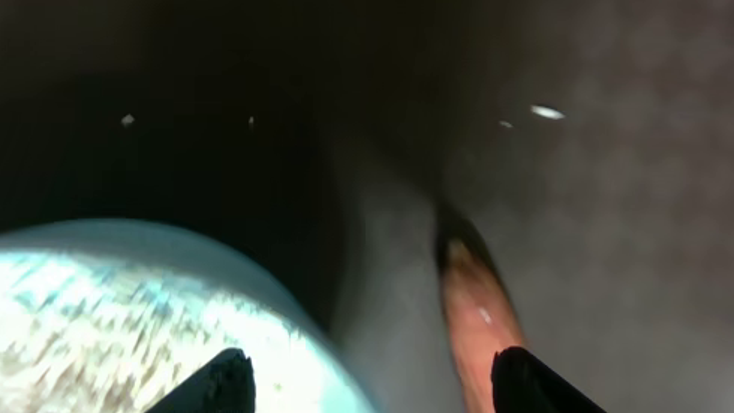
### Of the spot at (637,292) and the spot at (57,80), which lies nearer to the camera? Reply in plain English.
The spot at (57,80) is closest.

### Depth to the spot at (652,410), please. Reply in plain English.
166 mm or so.

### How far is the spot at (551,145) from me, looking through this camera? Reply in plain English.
About 129 mm.

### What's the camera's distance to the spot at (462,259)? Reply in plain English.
Close to 124 mm.

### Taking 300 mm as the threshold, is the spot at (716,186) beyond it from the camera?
no

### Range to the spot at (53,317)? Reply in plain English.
The camera is 107 mm from the spot at (53,317).

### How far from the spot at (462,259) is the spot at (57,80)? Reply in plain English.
Just about 100 mm.

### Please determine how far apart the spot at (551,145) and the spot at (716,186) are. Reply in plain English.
The distance is about 59 mm.

